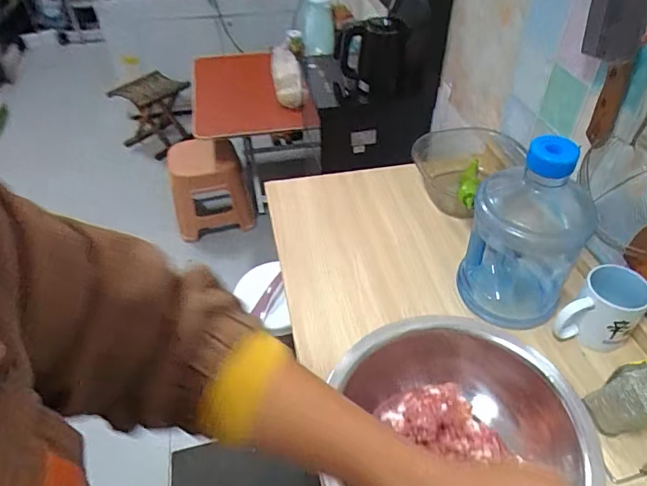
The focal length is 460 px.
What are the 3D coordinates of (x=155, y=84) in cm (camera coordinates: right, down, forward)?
(-83.3, -78.6, 237.4)

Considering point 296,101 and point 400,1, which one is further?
point 296,101

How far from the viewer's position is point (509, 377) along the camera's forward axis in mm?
579

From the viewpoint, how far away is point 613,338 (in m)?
0.616

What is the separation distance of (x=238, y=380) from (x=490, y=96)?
1.180 meters

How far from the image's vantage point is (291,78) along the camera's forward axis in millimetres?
1639

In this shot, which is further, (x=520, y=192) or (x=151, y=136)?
(x=151, y=136)

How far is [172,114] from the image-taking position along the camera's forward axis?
7.799 feet

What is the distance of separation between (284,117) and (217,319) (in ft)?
5.366

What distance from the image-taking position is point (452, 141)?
94.8 cm

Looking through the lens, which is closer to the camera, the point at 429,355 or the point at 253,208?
the point at 429,355

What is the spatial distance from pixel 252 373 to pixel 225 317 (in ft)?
0.132

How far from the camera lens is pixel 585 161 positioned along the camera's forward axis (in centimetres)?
66.6

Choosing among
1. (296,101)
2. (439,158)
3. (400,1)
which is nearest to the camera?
(439,158)

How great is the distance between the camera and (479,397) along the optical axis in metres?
0.519

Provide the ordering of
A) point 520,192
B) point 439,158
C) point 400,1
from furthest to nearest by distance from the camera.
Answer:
point 400,1 → point 439,158 → point 520,192

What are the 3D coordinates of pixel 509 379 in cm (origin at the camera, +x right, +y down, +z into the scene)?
(23.8, 17.5, 58.0)

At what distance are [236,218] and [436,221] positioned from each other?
3.844 feet

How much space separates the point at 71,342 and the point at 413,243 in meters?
0.634

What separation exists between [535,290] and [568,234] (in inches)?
3.89

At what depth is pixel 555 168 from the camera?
1.821 feet

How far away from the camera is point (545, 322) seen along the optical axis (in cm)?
65.7

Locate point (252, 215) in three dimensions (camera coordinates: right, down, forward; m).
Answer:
(-0.274, -0.107, 1.821)
